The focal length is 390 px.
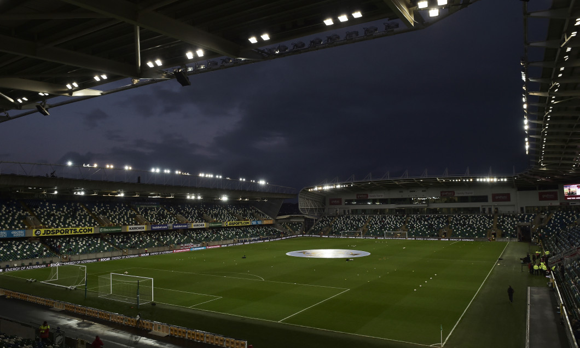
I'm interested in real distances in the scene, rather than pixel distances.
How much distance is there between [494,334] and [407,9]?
1612 cm

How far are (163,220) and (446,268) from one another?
157 ft

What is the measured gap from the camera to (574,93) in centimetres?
1722

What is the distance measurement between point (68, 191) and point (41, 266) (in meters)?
16.9

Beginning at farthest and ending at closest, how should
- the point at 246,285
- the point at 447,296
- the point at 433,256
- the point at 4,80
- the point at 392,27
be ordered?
the point at 433,256, the point at 246,285, the point at 447,296, the point at 4,80, the point at 392,27

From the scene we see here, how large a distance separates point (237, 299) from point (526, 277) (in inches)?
943

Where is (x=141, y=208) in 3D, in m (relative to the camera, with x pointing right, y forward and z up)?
(-26.27, 68.94, -6.05)

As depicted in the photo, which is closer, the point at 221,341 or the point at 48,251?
the point at 221,341

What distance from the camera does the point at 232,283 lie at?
31.9 metres

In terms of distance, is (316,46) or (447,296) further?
(447,296)

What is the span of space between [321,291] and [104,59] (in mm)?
21350

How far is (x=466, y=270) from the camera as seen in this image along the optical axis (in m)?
37.2

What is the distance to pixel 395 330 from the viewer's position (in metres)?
19.3

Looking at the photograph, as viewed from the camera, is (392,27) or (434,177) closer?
(392,27)

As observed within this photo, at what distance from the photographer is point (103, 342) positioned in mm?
17703

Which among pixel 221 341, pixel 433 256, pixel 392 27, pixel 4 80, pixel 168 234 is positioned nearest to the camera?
pixel 392 27

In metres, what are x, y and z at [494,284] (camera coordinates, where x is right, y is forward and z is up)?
(15.67, 29.89, -8.49)

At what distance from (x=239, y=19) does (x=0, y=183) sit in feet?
151

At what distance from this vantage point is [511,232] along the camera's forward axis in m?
70.1

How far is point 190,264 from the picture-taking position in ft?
146

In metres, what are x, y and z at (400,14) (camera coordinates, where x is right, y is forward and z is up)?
(2.58, 9.09, 3.72)

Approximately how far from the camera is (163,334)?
18938mm

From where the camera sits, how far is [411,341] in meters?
17.7
